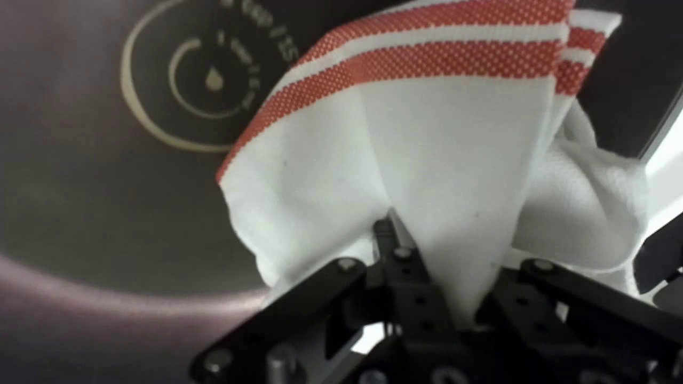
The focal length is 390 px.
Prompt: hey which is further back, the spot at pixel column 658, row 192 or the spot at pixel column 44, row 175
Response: The spot at pixel column 658, row 192.

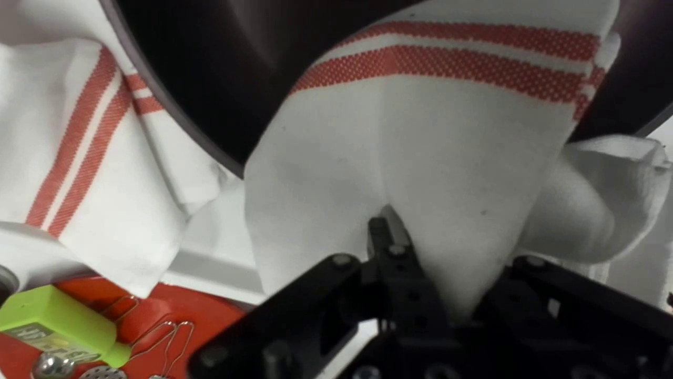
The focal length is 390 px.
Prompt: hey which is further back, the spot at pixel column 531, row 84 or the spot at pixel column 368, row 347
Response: The spot at pixel column 531, row 84.

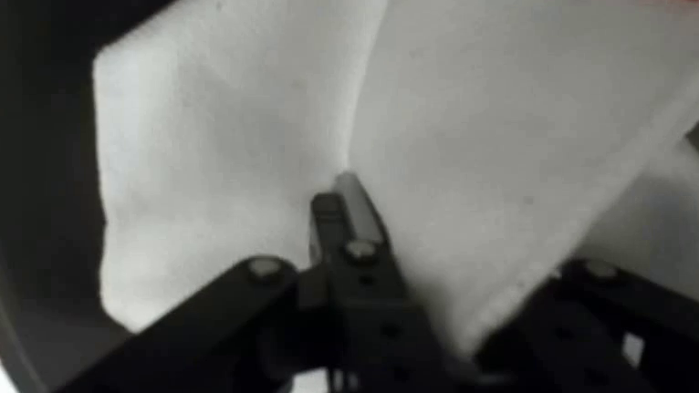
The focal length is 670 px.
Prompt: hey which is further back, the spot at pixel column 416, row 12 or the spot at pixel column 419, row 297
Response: The spot at pixel column 416, row 12.

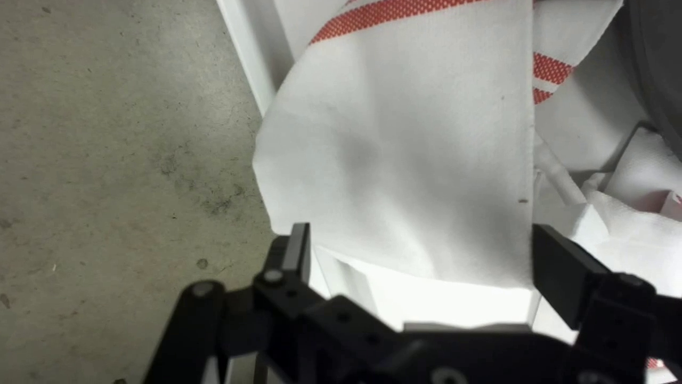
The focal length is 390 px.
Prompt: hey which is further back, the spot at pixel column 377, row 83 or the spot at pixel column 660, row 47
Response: The spot at pixel column 660, row 47.

